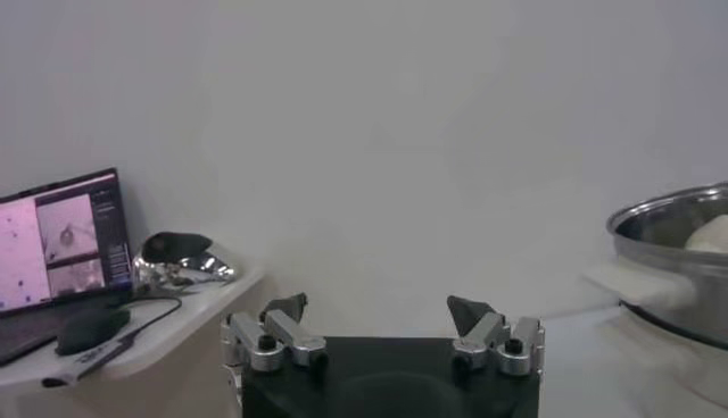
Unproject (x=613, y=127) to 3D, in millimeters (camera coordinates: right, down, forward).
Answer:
(425, -142, 636)

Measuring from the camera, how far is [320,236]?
71.7 centimetres

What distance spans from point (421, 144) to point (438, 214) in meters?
0.130

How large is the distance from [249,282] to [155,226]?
25.4cm

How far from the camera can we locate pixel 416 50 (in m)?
0.657

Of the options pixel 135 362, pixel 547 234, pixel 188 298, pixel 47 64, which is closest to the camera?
pixel 135 362

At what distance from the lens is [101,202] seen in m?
0.733

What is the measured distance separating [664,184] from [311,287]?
0.658 meters

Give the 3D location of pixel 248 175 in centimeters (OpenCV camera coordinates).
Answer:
(-22.5, -6.8, 71.8)

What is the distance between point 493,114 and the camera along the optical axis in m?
0.657

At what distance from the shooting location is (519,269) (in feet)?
2.248

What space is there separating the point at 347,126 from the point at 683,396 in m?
0.572

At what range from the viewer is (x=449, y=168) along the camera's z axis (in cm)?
67.6

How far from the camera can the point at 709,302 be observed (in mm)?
274

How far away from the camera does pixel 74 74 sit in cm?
73.4

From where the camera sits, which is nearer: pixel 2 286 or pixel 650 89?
pixel 650 89

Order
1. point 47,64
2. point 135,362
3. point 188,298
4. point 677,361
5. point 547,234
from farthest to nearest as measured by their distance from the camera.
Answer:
1. point 47,64
2. point 547,234
3. point 188,298
4. point 135,362
5. point 677,361

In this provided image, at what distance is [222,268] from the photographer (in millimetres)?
683

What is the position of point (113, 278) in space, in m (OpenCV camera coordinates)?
(-0.494, 0.133, 0.724)

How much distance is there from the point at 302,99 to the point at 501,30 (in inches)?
14.52

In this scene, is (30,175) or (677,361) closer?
(677,361)

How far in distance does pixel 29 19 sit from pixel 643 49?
113.3cm
